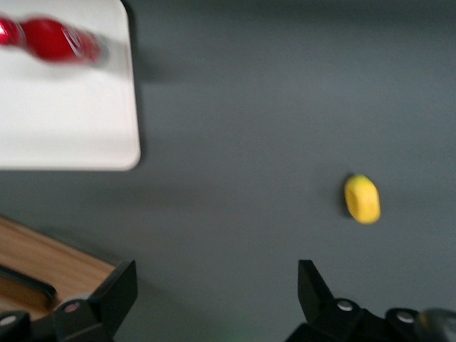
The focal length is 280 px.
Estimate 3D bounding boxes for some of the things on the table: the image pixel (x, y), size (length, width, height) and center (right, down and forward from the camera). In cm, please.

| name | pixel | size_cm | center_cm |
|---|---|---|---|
| yellow mango | [362, 199] | [7.9, 4.5, 5.3] | [22.6, 4.6, 46.8] |

